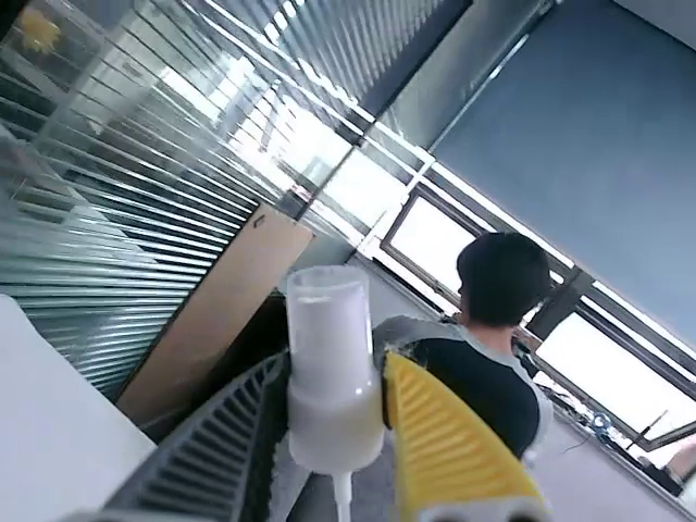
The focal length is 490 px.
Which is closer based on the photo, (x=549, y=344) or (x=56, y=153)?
(x=56, y=153)

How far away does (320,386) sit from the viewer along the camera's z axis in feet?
0.376

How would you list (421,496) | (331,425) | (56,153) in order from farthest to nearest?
(56,153)
(331,425)
(421,496)

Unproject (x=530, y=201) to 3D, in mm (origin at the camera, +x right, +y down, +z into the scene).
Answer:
(707, -239, 1918)

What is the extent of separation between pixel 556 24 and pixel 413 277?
1170 millimetres

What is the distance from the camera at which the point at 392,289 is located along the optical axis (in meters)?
2.318

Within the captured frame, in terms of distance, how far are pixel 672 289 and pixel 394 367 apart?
202.1 cm

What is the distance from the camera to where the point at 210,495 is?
79 mm

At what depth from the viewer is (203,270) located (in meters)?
1.059

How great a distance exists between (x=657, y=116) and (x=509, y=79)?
54.1cm

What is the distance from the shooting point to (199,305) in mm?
1139

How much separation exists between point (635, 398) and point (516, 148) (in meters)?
1.162

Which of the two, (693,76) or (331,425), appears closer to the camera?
(331,425)

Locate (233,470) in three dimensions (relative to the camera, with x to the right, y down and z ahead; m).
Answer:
(-0.020, 0.035, 0.084)

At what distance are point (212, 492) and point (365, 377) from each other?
47 mm

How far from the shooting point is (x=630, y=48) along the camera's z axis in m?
1.806

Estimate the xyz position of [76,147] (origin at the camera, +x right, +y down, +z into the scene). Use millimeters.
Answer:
(-342, -145, 620)

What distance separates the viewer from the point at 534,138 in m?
1.904

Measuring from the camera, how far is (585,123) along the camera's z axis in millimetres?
1848

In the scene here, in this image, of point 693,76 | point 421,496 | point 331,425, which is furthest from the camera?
point 693,76

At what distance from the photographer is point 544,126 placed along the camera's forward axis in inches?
74.45

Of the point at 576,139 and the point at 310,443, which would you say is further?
the point at 576,139

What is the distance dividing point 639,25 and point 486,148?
26.91 inches
